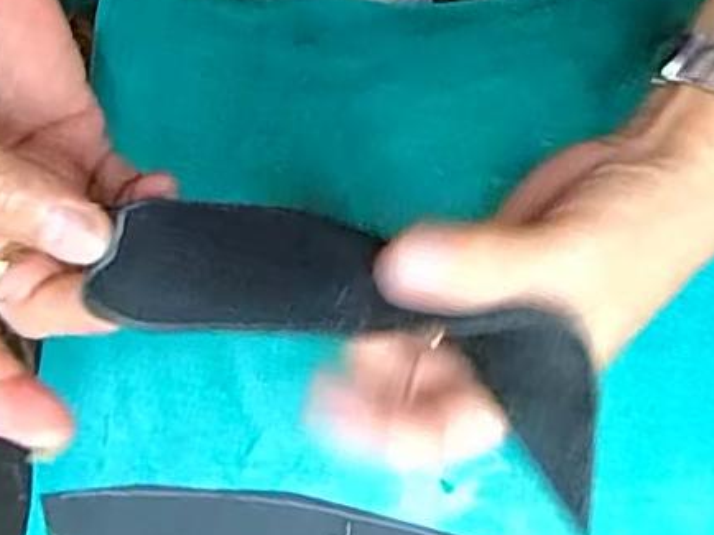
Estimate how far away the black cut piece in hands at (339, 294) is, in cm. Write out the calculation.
Edges: (114, 223), (596, 437)
Physical size: about 14.6 cm
Size in pixels = sqrt((596 - 114)^2 + (437 - 223)^2) = 527 px
Focal length: about 930 px
Depth = focal length * physical size / size in pixels = 930 * 14.6 / 527 = 25.8 cm
